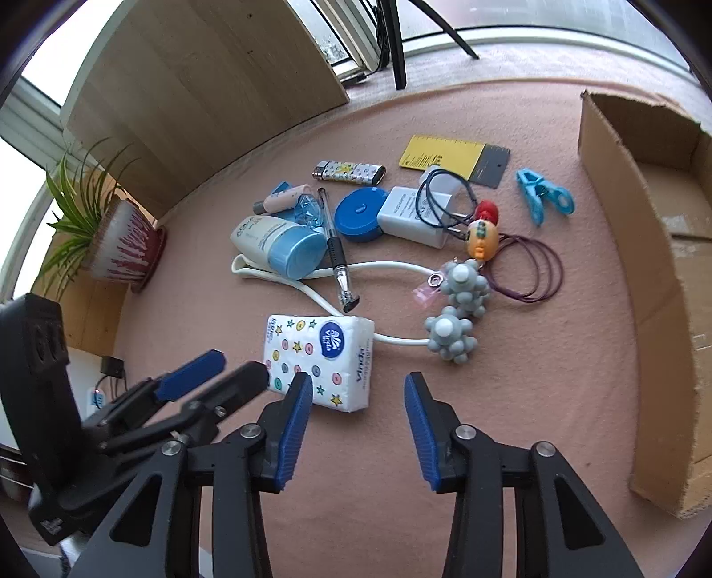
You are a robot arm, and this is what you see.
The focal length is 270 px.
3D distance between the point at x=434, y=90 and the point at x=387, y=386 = 319 mm
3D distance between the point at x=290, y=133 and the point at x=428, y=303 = 354 mm
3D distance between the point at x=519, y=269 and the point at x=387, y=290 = 89 mm
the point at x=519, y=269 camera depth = 148 mm
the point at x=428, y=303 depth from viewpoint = 149 mm
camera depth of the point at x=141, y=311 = 383 mm
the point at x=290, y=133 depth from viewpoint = 343 mm
